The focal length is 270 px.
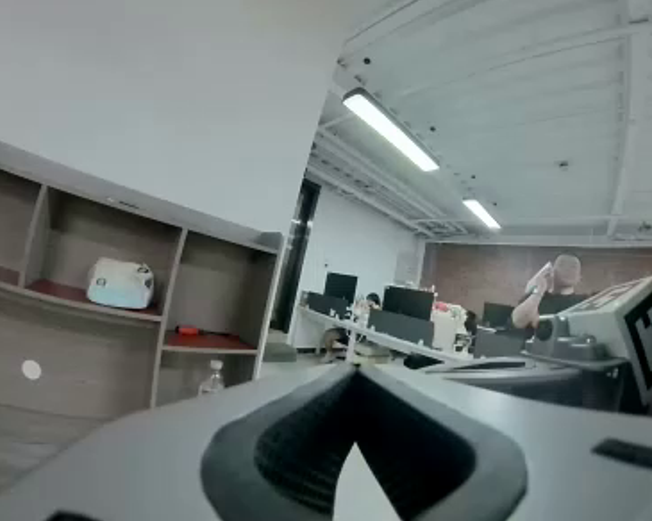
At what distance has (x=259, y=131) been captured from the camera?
0.80 metres

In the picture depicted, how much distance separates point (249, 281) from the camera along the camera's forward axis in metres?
0.81

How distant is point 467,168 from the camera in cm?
304.4

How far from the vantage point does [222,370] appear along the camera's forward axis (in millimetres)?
770

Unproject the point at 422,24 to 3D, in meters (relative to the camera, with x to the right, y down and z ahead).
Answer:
(0.607, -1.567, 1.326)

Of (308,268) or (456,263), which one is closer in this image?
(308,268)

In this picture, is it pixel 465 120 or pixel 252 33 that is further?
pixel 465 120

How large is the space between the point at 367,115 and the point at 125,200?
1.76 metres

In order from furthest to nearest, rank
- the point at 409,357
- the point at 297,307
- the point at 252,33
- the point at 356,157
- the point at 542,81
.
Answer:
the point at 297,307, the point at 356,157, the point at 409,357, the point at 542,81, the point at 252,33

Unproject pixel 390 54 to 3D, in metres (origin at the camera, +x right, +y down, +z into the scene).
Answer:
(0.462, -1.572, 1.675)

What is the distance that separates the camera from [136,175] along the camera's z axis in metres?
0.60

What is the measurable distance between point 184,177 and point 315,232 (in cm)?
347.0

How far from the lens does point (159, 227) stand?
25.65 inches

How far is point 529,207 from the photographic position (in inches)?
141.05

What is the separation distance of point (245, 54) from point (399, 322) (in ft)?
8.61

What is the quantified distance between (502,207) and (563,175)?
1.46 m

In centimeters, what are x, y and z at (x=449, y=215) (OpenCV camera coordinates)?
(232.1, -84.9, 470.0)

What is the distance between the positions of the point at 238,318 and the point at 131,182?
480 millimetres

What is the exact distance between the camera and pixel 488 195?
3.59 m

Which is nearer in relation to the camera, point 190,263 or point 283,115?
point 190,263

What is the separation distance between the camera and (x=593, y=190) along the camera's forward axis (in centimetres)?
246.2

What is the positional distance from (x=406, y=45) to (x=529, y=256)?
4570 millimetres

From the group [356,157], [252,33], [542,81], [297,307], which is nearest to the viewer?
[252,33]
